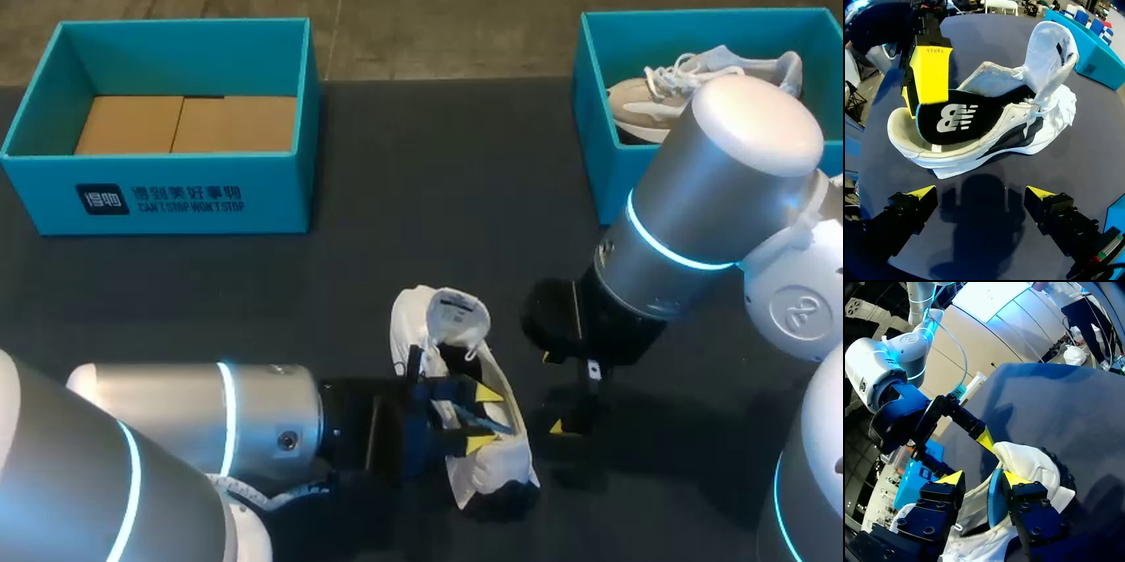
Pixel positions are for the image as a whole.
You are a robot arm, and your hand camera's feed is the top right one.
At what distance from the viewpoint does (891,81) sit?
0.260 m

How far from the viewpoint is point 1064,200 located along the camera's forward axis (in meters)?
0.061

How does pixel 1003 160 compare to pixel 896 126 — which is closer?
pixel 896 126

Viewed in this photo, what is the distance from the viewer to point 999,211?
17.0 centimetres

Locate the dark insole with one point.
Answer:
(961,117)

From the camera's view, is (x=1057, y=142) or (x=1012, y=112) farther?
(x=1057, y=142)

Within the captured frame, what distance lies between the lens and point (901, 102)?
23.2cm

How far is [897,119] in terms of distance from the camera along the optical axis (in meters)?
0.088

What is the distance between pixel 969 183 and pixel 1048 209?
0.461 ft

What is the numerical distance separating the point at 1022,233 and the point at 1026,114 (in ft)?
0.615

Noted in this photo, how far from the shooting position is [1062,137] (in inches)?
8.13

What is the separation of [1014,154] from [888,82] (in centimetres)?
40.3

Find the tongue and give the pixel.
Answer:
[1049, 49]

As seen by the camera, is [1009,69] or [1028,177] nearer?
[1009,69]

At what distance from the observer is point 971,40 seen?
0.308m

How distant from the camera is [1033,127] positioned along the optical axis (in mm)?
142

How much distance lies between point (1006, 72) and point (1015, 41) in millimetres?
336

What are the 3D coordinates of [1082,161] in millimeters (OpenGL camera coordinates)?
(202, -43, -191)

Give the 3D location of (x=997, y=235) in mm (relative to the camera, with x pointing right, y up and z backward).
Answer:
(22, -157, -157)
